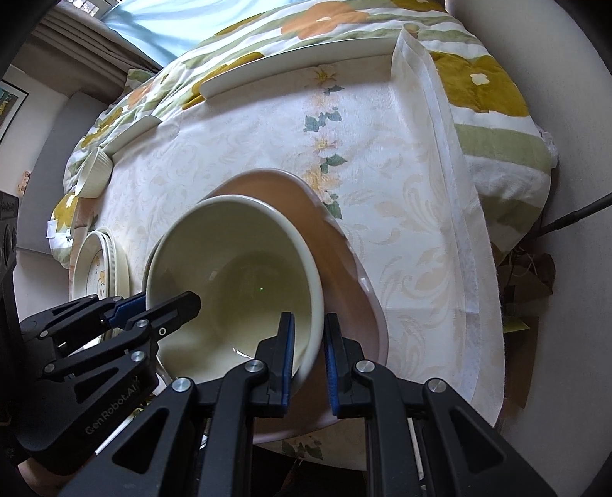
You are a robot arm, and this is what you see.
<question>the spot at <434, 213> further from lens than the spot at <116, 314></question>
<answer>Yes.</answer>
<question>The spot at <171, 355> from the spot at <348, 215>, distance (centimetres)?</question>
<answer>15.3</answer>
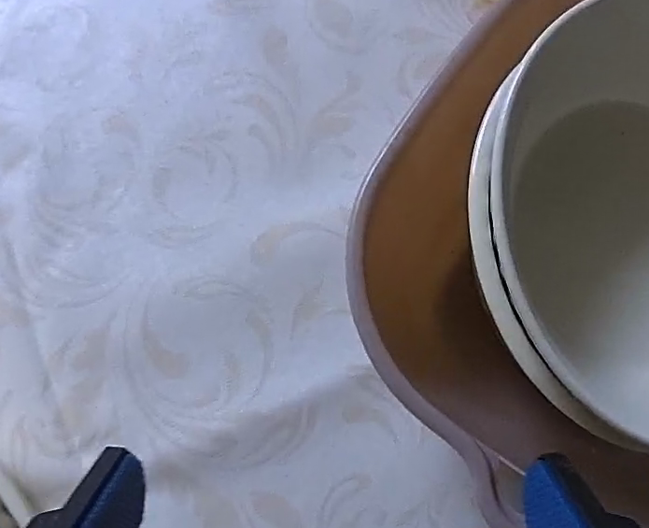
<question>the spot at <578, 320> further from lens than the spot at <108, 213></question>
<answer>No.</answer>
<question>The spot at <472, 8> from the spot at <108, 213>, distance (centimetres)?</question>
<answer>15.8</answer>
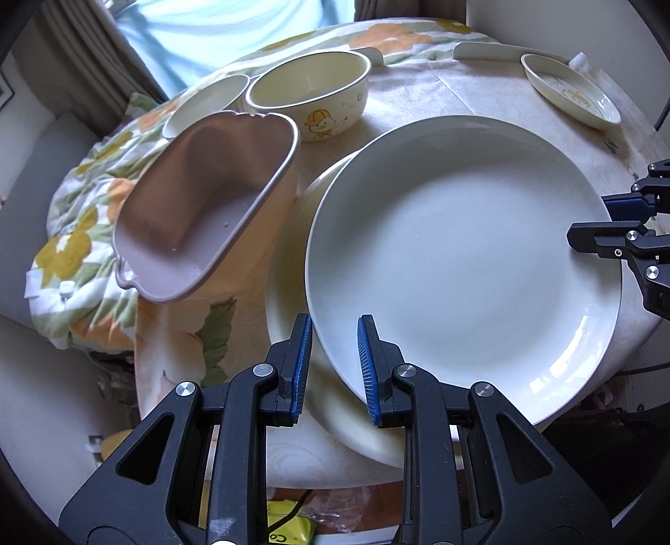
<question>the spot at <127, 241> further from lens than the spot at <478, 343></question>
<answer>Yes.</answer>
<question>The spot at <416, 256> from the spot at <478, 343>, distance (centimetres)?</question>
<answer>6.0</answer>
